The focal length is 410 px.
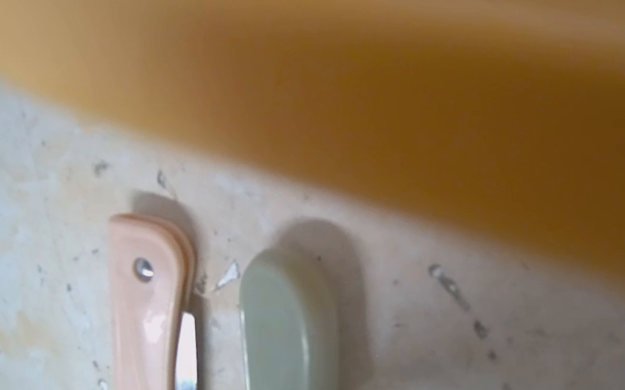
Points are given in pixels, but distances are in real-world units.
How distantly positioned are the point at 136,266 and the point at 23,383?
0.282 feet

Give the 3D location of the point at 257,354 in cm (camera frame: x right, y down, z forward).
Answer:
(-1.2, 3.3, 8.5)

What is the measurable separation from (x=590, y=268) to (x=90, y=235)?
112 mm

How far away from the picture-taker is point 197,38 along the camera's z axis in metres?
0.086

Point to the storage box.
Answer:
[476, 41]

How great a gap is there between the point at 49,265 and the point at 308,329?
0.283ft

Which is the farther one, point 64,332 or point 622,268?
point 64,332

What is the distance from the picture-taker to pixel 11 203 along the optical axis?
0.118 meters

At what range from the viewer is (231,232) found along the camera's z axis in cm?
9.0

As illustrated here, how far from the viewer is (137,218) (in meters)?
0.095

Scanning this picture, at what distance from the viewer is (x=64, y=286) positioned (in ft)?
0.376

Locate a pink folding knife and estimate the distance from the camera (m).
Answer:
(150, 386), 0.097 m

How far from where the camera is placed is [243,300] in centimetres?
8.6

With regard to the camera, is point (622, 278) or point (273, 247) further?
point (273, 247)

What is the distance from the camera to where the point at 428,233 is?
2.97 inches

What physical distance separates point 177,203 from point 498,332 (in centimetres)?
7.3

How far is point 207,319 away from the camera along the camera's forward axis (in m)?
0.096

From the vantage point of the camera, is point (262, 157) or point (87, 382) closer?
point (262, 157)

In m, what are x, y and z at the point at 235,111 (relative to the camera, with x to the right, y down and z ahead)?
(-0.016, -0.015, 0.086)

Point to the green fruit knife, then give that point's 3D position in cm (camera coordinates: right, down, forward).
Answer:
(289, 374), at (-0.5, 3.6, 8.2)
